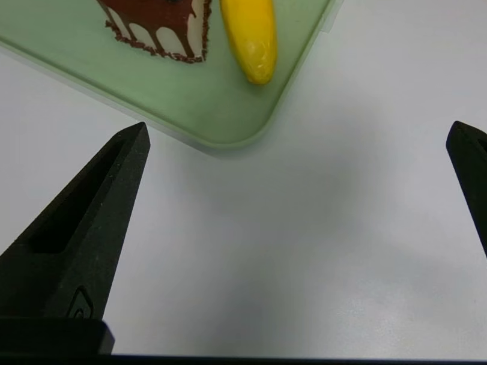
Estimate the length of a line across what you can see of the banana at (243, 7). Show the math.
Real size ≈ 3.2 cm
Opposite edges: (221, 10), (273, 5)
Size in the image = √((273 − 221)² + (10 − 5)²) = 52 px
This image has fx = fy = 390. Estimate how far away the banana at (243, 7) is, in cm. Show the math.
Depth = focal length × real size ÷ size in the image = 390 × 3.2 ÷ 52 = 24.0 cm
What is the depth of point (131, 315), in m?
0.237
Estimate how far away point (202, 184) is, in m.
0.253
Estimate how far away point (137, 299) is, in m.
0.239
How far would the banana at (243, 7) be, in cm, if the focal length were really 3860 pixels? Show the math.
Depth = focal length × real size ÷ size in the image = 3860 × 3.2 ÷ 52 = 237.5 cm
